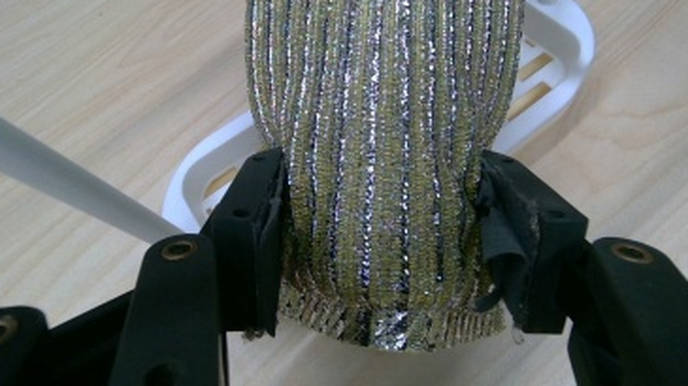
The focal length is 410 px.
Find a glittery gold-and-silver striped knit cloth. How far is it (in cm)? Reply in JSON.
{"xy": [385, 14], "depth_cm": 8.3}
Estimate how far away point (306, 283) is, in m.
0.09
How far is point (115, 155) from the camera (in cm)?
18.0
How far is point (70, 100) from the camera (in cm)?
19.7
